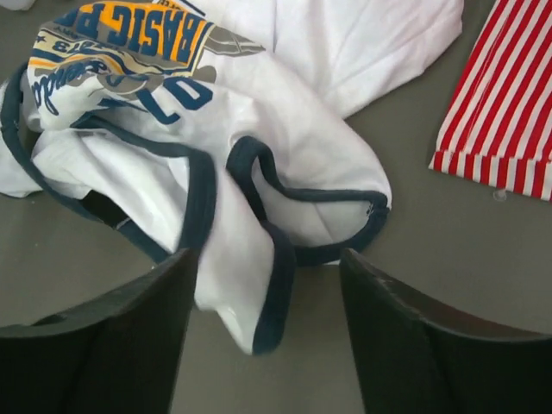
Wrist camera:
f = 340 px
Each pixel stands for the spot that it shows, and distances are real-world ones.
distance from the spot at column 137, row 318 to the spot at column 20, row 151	0.25m.
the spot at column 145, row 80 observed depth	0.20m.
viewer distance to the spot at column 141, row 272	0.26m.
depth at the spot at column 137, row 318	0.08m.
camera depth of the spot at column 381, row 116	0.24m.
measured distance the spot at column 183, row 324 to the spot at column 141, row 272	0.15m.
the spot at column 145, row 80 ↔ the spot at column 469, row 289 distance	0.23m.
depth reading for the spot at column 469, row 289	0.21m.
